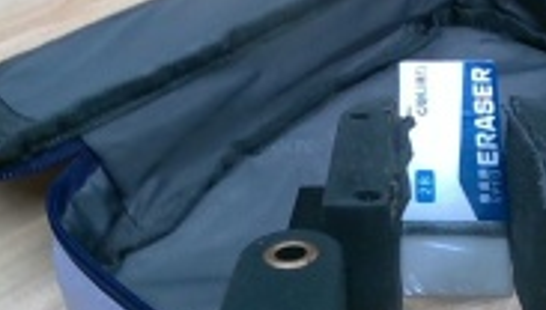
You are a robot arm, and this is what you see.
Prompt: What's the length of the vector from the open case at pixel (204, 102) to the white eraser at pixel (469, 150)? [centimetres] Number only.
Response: 15

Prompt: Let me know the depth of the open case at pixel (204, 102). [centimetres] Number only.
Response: 24

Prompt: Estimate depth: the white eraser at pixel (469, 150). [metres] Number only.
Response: 0.10

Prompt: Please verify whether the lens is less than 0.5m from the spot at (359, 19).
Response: Yes

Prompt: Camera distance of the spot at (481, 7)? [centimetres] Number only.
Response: 29

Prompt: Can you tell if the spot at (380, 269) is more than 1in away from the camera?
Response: Yes

